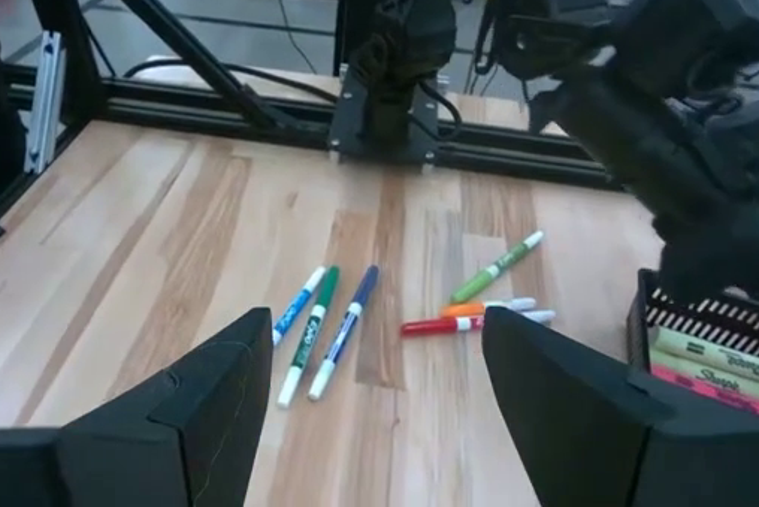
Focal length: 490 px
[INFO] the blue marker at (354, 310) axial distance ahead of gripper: 10 inches
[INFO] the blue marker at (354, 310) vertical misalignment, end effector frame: 6 inches down
